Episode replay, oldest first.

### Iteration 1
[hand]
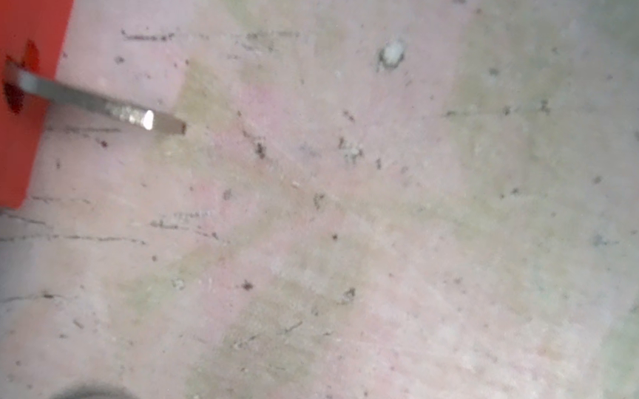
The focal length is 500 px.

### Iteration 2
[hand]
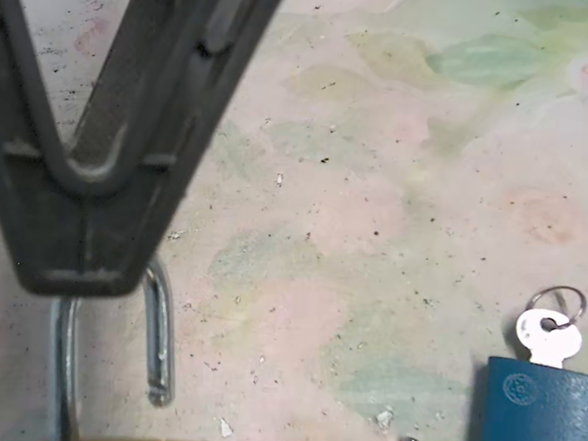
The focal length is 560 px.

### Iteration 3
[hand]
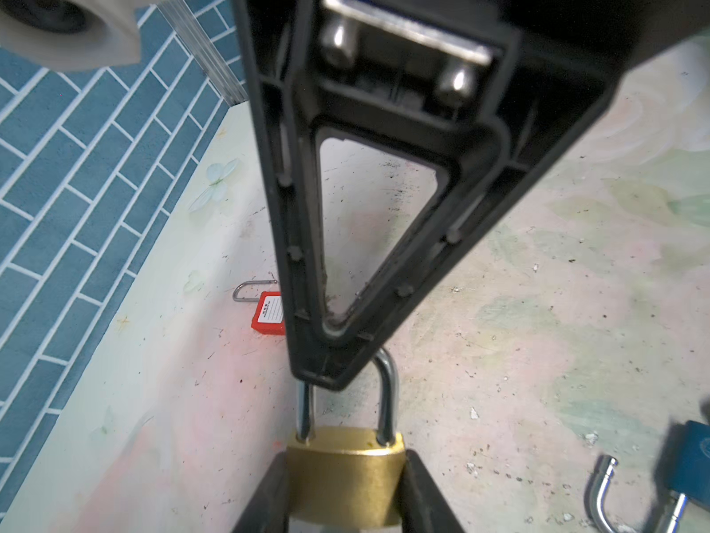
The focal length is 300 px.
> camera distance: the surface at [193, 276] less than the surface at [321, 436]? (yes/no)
no
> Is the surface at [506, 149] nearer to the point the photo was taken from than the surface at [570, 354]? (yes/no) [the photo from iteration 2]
no
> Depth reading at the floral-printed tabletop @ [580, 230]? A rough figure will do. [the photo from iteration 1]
roughly 10 centimetres
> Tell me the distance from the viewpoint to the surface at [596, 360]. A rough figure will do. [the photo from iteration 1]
roughly 10 centimetres
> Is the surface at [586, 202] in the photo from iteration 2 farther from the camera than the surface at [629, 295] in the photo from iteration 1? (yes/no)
yes
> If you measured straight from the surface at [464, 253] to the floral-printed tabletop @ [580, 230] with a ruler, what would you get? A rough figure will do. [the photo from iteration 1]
roughly 2 centimetres
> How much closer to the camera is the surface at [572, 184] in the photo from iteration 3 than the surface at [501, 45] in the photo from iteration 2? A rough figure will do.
5 centimetres
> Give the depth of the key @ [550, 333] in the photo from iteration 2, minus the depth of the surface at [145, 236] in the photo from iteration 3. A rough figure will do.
-28 centimetres
